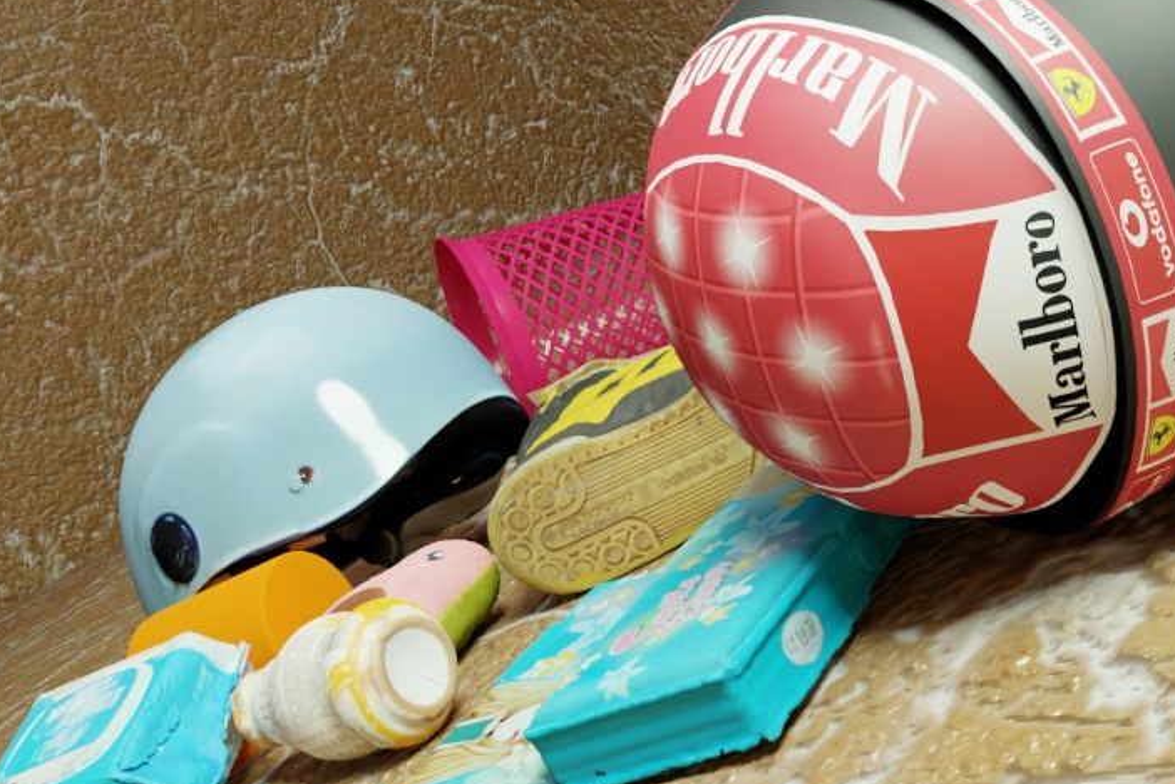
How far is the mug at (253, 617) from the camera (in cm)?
78.3
